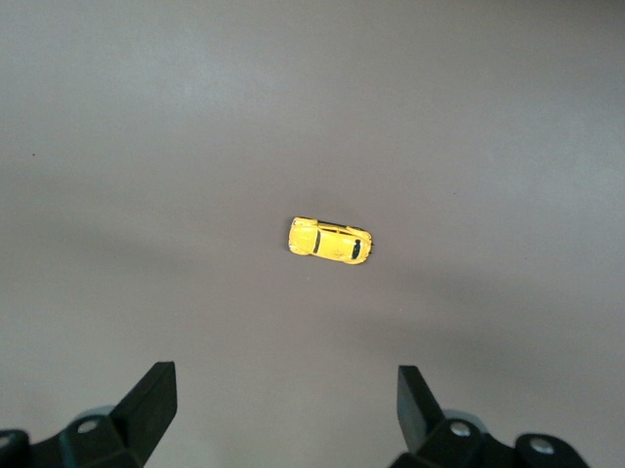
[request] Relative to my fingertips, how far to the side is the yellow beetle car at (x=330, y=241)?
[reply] Right: 3.3 cm
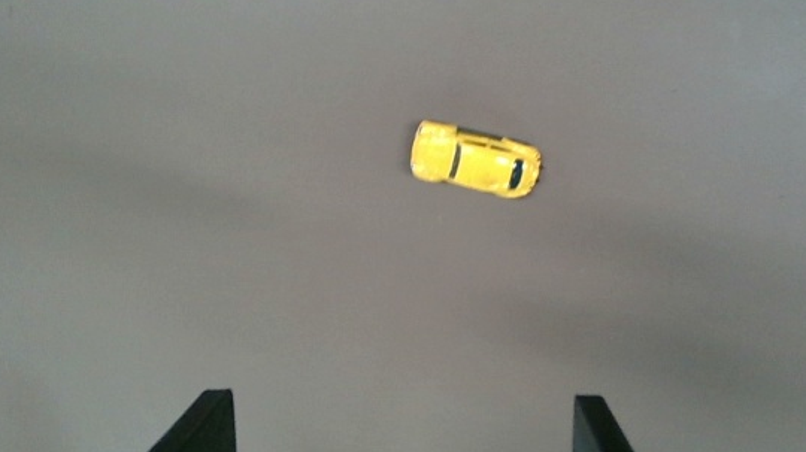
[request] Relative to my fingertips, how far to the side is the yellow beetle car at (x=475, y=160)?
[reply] Right: 3.6 cm
